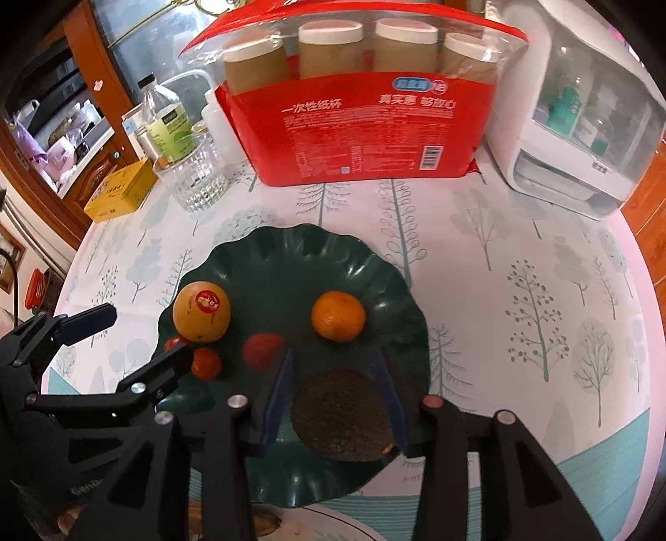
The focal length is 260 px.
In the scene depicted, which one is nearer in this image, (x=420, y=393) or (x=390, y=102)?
(x=420, y=393)

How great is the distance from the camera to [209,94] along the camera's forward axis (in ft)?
0.797

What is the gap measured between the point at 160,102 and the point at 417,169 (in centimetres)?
41.3

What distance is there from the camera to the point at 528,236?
9.20 inches

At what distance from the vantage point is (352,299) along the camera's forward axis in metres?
0.192

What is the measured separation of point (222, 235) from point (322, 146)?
0.152m

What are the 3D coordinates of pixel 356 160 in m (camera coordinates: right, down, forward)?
(0.025, -0.140, 0.258)

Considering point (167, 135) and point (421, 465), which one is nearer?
point (421, 465)

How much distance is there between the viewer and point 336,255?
0.223 m

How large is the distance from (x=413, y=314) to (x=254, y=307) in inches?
5.38

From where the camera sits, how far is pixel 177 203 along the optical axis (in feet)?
1.056

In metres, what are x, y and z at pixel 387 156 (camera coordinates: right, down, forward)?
(0.060, -0.144, 0.253)

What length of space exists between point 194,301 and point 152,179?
36.9 cm

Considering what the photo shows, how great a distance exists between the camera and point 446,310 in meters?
0.210

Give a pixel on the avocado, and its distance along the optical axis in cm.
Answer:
(344,416), 13.0 cm

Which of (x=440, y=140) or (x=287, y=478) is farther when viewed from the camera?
(x=440, y=140)

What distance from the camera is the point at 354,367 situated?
19.0cm

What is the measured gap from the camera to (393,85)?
0.545 feet

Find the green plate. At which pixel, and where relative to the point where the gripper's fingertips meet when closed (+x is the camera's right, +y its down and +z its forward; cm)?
(291, 258), offset (-4.0, -6.2, 10.1)
